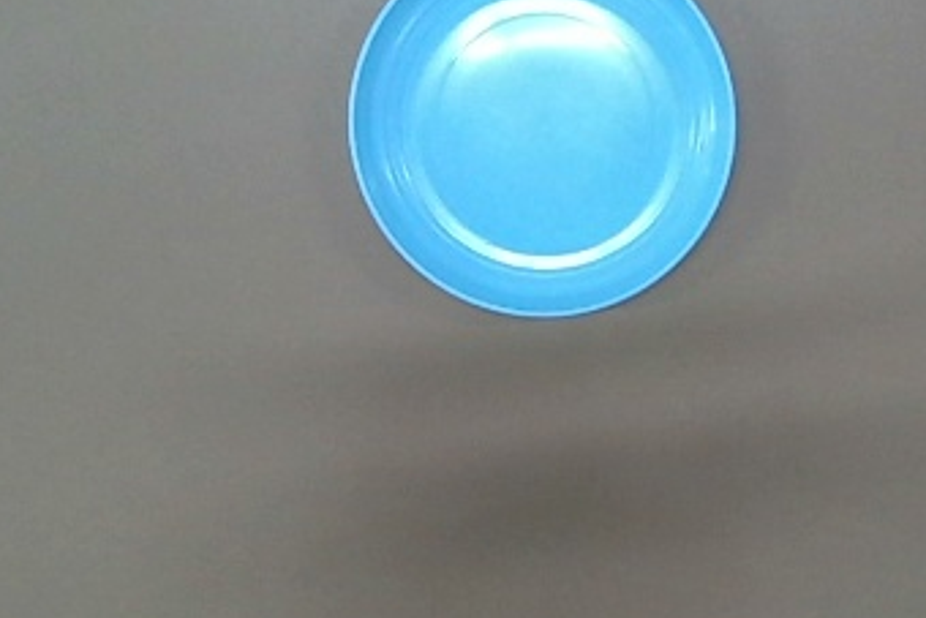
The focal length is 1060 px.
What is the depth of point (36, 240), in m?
0.572
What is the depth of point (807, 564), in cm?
60.4
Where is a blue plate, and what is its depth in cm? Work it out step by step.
Pixel: (543, 96)
Edge pixels: (349, 122), (733, 122)
Span in pixels = 733 − 349 = 384 px
Physical span ≈ 19.7 cm
Distance from the camera = focal length × physical span / span in pixels = 1060 × 19.7 / 384 = 54.4 cm
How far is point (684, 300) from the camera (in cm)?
57.9
